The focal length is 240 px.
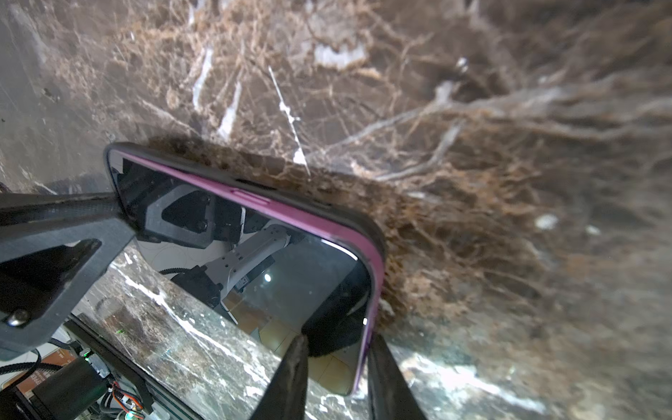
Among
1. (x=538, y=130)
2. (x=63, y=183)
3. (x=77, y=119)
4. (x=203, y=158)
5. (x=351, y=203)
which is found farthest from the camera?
(x=63, y=183)

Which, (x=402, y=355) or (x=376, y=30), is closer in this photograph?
(x=376, y=30)

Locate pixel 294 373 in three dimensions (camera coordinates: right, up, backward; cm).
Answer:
(-1.2, -4.6, -7.2)

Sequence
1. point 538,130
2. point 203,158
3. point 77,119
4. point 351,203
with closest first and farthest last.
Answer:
point 538,130
point 351,203
point 203,158
point 77,119

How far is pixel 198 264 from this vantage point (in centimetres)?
11.8

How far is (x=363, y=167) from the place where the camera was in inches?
3.00

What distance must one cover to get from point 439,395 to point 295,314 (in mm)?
66

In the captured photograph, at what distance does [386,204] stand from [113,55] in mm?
139

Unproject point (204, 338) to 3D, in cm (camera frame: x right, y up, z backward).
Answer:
(-9.8, -9.0, -18.1)

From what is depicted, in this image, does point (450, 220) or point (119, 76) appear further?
point (119, 76)

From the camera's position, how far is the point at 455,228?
70 mm

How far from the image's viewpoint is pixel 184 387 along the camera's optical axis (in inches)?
9.96

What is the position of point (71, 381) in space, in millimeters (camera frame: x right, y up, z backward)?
(-345, -209, -317)

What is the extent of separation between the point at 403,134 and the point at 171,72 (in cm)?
9.7

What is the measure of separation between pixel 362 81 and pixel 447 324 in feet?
0.260

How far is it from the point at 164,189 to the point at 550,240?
0.138 m

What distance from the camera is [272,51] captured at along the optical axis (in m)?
0.076

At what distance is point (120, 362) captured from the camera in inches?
12.91

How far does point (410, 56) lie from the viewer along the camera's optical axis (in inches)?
2.36

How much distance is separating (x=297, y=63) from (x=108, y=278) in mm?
279

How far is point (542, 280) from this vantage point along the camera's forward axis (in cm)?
6.5

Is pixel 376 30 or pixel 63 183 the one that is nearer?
pixel 376 30

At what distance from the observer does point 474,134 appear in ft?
0.196
